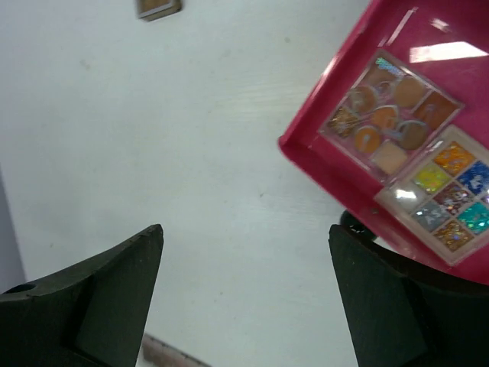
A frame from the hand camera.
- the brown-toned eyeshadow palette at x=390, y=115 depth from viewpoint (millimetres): 208
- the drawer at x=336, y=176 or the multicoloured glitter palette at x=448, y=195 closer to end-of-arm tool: drawer
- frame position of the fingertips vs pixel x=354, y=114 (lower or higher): lower
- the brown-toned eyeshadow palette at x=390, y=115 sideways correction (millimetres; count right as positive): 102
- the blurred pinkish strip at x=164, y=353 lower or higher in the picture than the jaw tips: lower
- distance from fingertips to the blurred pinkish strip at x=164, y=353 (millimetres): 355
